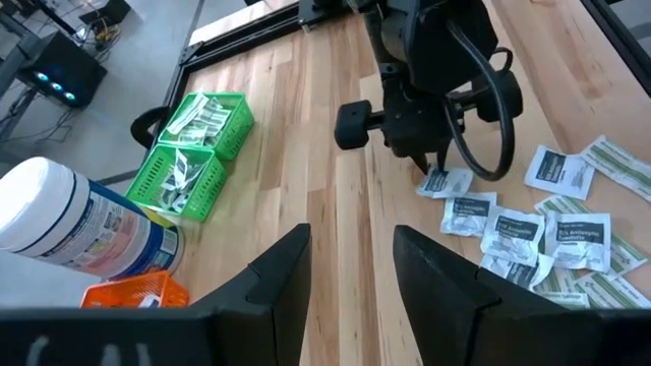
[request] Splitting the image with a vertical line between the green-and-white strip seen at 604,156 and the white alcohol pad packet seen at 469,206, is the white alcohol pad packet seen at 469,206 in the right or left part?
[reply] Left.
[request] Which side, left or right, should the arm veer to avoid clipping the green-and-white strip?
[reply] Left.
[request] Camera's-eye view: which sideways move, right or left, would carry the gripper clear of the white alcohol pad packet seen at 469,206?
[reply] Left.
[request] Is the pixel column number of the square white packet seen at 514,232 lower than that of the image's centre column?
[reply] No.
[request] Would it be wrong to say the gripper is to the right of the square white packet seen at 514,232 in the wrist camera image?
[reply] Yes.
